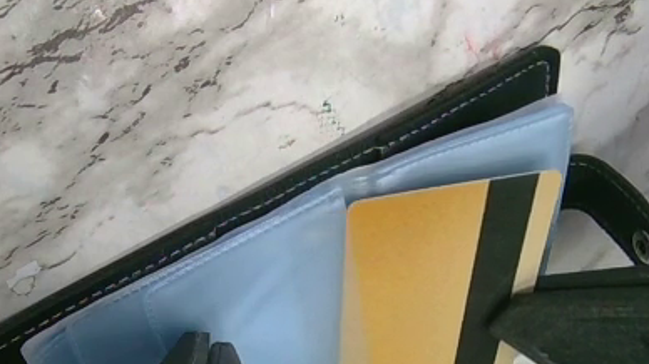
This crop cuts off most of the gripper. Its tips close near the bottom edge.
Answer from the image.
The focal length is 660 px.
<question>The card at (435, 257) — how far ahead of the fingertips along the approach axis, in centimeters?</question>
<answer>~2.7 centimeters</answer>
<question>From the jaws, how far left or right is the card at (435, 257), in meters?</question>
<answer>0.058 meters to the right</answer>
